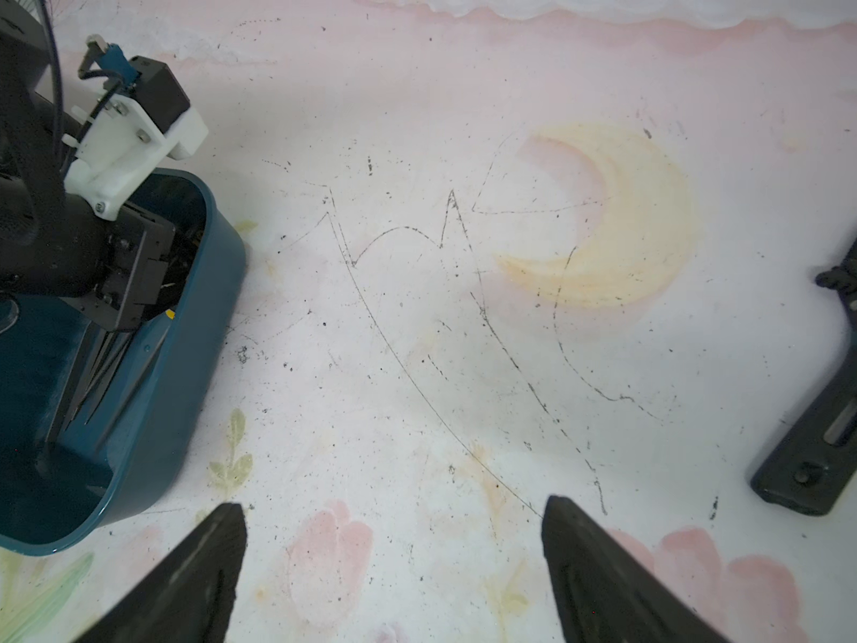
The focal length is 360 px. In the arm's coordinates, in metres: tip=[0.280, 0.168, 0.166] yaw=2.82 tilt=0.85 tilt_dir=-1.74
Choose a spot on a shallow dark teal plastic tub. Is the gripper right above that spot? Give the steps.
Shallow dark teal plastic tub: at (32, 503)
Where the gripper would land: (430, 489)
Error right in the image ≈ -0.274 m
Error up in the image ≈ -0.012 m
Image right, in the arm's axes = (cos(yaw), sin(yaw)) = (cos(2.82), sin(2.82)) = (-0.949, 0.316)
Image up, in the arm's axes = (-sin(yaw), cos(yaw)) = (-0.316, -0.949)
Move = error right × image right + error up × image up = -0.274 × (-0.949, 0.316) + (-0.012) × (-0.316, -0.949) = (0.264, -0.075) m
Goal = tip + move = (0.280, 0.168) + (0.264, -0.075) = (0.544, 0.093) m
Length of the move = √(0.264² + (-0.075)²) = 0.274 m
Lined up (within 0.02 m)? 0.274 ≥ 0.02, so no
